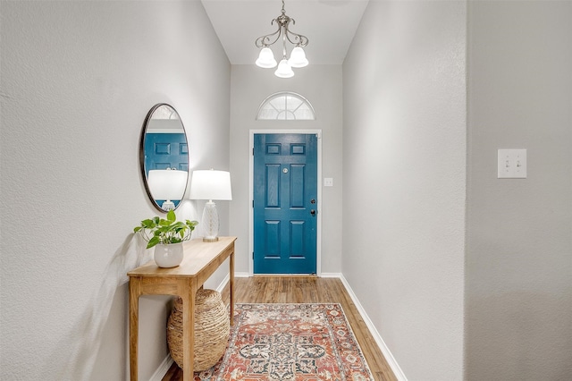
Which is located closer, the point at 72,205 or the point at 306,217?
the point at 72,205

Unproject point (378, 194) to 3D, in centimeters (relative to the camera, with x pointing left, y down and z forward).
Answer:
(-74, 3, 229)

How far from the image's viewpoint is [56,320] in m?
1.03

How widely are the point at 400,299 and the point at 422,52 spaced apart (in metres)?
1.44

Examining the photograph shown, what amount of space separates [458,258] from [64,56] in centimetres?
172

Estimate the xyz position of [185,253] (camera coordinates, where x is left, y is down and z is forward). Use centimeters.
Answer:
(67, 42, 190)

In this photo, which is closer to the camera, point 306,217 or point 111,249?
point 111,249

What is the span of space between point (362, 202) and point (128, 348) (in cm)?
215

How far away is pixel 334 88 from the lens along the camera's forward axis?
3838 millimetres

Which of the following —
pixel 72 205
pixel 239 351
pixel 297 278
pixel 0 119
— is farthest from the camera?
pixel 297 278

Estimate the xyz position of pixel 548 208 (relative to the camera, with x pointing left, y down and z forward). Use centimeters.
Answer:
(-103, 7, 113)

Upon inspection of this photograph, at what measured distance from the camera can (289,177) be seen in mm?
3828

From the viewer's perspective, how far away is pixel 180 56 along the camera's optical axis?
2.12m

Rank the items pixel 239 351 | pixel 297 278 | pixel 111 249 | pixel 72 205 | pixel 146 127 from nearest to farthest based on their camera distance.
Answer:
pixel 72 205 → pixel 111 249 → pixel 146 127 → pixel 239 351 → pixel 297 278

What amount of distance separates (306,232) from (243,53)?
241 centimetres

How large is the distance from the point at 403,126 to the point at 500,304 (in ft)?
3.52

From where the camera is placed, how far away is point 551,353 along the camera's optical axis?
1146mm

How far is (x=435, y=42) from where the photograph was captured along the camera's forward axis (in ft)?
4.52

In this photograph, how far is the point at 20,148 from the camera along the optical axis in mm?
890

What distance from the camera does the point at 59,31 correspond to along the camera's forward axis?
1.04 meters

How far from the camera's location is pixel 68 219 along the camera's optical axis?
1078 mm

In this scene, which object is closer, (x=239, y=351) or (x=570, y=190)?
(x=570, y=190)

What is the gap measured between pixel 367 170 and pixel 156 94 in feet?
5.89
